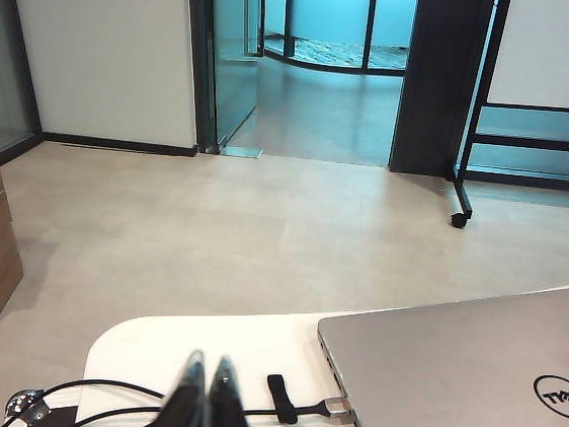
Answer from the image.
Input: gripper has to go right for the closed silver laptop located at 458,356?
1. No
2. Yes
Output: 2
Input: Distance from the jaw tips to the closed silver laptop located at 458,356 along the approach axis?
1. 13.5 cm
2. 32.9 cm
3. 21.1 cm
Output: 3
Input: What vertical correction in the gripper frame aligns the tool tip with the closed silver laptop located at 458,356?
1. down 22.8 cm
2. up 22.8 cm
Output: 1
